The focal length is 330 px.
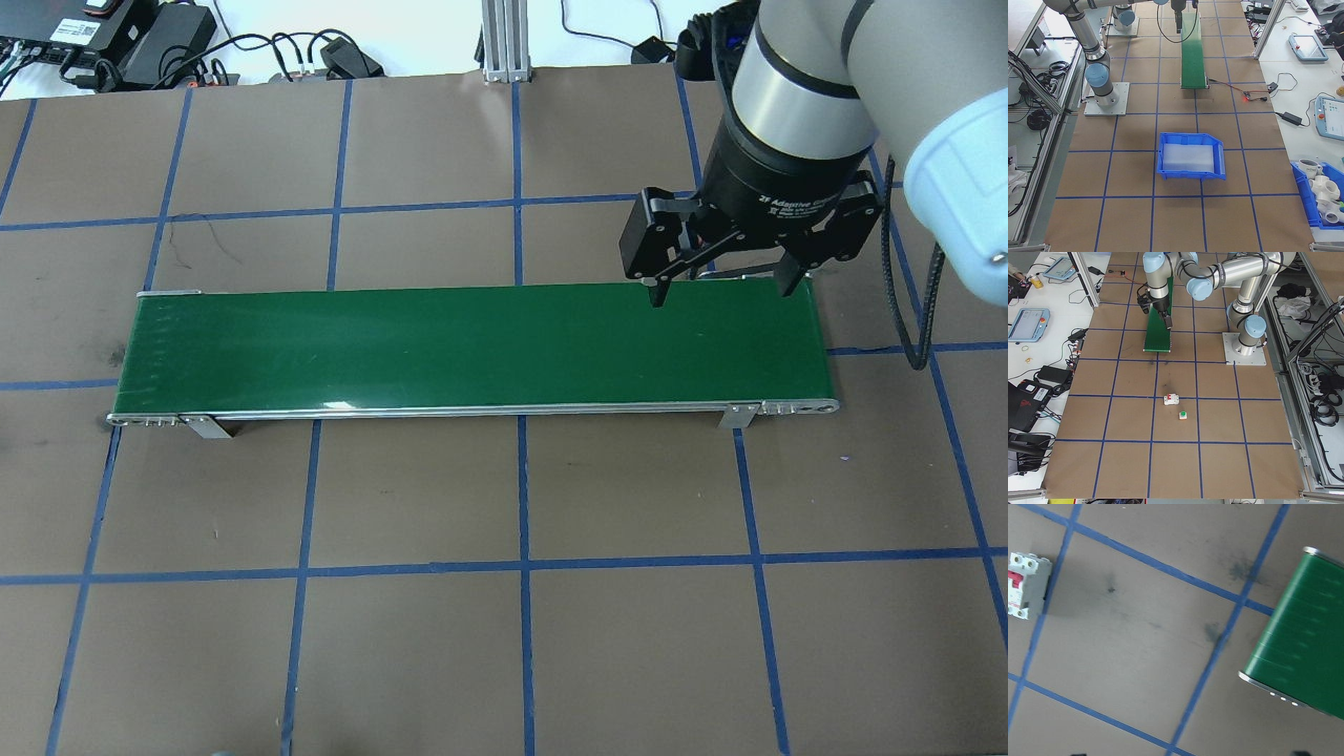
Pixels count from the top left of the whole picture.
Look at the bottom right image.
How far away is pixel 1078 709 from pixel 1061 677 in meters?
0.055

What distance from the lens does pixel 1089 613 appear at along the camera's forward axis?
45.4cm

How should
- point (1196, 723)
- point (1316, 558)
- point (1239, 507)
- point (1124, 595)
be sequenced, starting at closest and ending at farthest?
1. point (1316, 558)
2. point (1239, 507)
3. point (1124, 595)
4. point (1196, 723)

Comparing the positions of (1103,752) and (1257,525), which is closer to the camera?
(1257,525)

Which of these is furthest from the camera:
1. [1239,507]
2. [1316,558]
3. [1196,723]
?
[1196,723]

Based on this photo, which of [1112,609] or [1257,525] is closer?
[1257,525]

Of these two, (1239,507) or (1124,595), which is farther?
(1124,595)

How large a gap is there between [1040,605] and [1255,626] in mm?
293

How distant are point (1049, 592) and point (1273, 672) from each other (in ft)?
1.018

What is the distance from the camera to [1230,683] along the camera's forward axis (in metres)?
0.461

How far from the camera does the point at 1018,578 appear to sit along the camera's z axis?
379mm

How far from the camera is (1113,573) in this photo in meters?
0.442

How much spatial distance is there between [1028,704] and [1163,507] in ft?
1.133

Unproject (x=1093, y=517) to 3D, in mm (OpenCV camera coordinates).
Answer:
(-107, -147, 429)

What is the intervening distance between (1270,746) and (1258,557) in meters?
0.267

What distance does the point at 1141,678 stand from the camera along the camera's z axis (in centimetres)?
46.8

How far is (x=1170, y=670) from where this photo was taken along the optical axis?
463mm

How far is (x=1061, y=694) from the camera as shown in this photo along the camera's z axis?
0.481 metres

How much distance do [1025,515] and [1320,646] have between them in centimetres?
40.2

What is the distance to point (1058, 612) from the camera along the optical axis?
1.496ft

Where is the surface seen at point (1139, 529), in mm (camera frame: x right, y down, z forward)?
(-48, -129, 429)

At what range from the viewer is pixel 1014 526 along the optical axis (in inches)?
17.20

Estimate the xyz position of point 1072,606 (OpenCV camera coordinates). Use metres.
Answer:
(-0.144, -0.033, 0.453)
